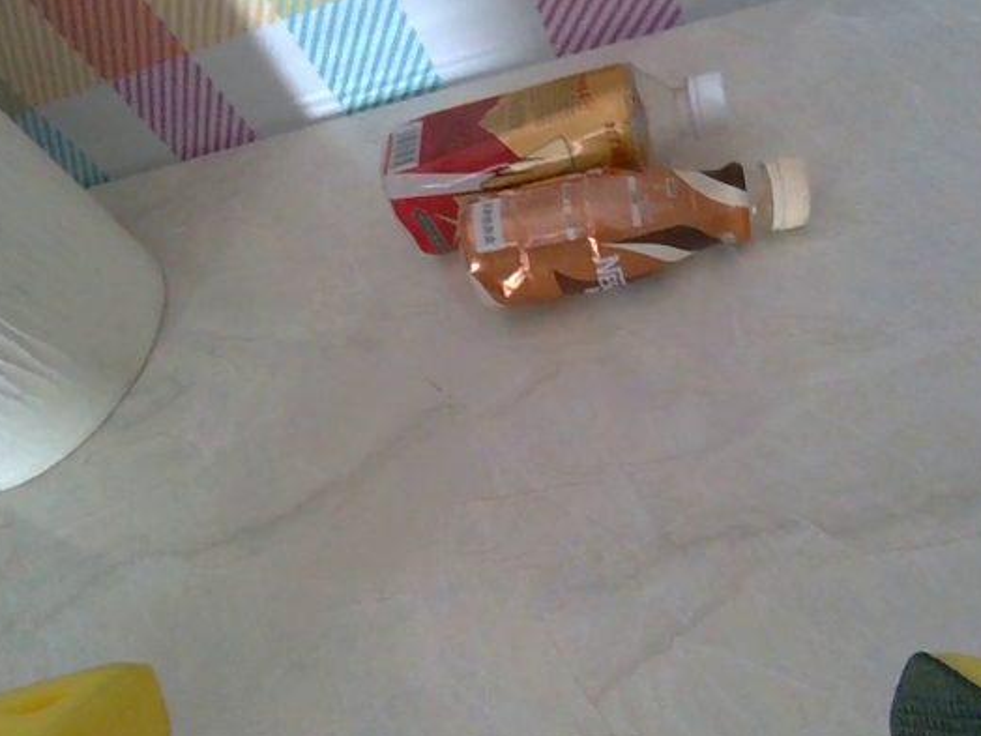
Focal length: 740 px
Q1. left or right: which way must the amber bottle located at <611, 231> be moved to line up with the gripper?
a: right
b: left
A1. b

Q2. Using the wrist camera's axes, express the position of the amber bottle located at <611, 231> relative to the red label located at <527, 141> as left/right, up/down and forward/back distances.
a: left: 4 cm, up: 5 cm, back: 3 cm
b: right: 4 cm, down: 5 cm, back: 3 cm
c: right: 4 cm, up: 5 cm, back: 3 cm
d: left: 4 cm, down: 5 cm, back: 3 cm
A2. b

